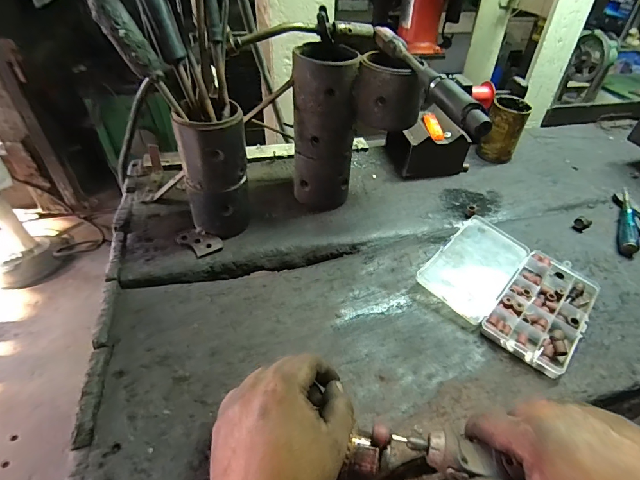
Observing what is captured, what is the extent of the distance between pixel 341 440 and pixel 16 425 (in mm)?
1364

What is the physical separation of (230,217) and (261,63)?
27.1 cm

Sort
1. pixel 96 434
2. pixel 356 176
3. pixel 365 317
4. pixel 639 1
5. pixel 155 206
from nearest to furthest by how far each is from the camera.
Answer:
pixel 96 434 < pixel 365 317 < pixel 155 206 < pixel 356 176 < pixel 639 1

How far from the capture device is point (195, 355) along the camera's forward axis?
423 mm

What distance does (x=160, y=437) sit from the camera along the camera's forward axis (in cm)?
36.8

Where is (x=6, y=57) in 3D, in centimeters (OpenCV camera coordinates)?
(-113.2, -67.2, 144.6)

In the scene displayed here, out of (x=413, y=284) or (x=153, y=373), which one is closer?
(x=153, y=373)

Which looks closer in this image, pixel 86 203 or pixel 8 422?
pixel 8 422

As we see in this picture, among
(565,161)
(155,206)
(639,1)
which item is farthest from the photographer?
(639,1)

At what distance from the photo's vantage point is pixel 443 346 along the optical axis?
0.434m

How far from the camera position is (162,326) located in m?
0.449

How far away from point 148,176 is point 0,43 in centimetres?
129.2

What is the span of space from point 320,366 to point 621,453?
229 millimetres

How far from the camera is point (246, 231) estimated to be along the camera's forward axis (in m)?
0.552

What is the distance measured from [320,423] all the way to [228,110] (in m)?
0.371

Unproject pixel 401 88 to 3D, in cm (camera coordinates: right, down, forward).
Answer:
(10.5, -19.3, 45.0)

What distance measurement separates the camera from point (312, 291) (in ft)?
1.604

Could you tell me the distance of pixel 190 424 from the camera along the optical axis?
38.1cm

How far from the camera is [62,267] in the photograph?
1693 millimetres

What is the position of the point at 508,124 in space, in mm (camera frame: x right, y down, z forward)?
(365, -224, 663)

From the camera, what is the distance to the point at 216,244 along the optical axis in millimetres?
530

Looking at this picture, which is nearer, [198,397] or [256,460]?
[256,460]

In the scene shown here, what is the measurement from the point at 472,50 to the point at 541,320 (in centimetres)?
100.0
